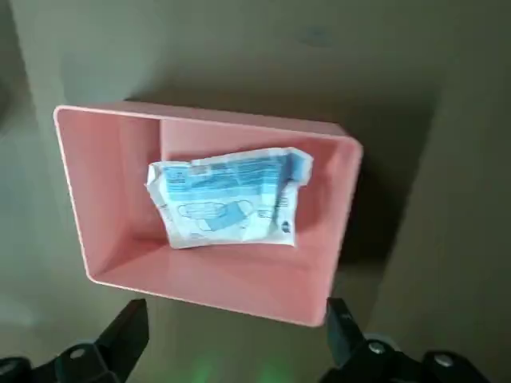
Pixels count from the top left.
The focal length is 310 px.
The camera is 39.2 centimetres above the tabletop.
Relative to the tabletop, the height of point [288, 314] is 9.5 centimetres.
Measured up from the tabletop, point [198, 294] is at 9.1 centimetres.
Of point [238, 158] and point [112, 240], point [112, 240] is higher.
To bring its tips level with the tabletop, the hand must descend 27.6 centimetres.
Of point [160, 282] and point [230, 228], point [160, 282] is higher.
